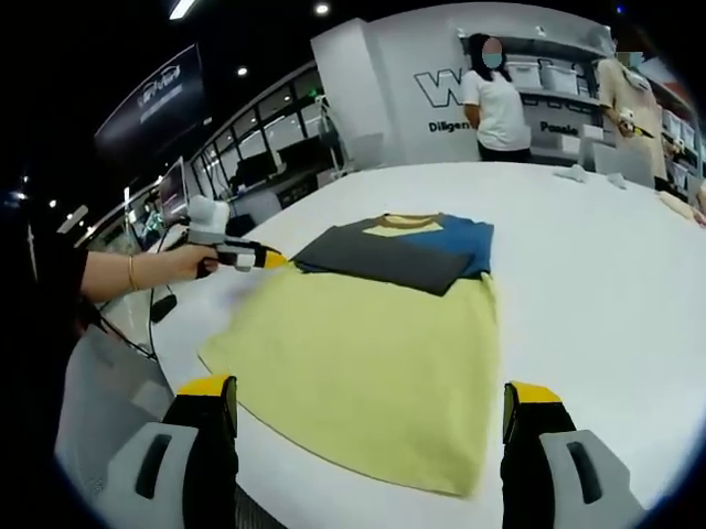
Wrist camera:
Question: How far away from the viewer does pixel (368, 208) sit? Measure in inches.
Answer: 23.2 in

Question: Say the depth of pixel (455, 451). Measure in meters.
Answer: 0.121 m

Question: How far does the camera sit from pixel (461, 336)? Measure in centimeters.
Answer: 20.5 cm

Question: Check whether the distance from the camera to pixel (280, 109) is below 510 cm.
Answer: Yes

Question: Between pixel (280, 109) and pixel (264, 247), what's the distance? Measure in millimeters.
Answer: 4190 mm

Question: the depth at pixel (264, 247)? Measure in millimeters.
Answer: 381 mm

